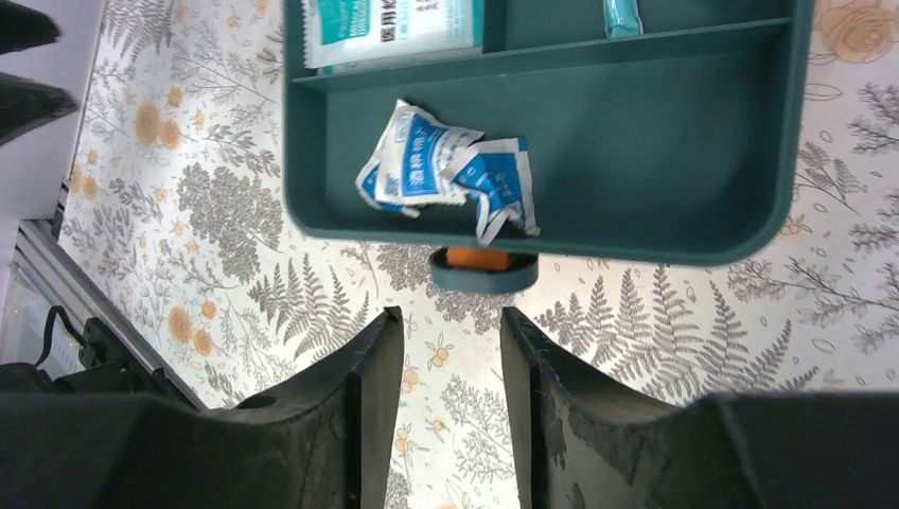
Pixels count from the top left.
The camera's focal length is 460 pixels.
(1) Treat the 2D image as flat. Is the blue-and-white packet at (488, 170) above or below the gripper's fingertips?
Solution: above
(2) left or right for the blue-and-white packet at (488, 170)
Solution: right
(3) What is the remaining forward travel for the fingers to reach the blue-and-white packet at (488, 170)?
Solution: 2.6 in
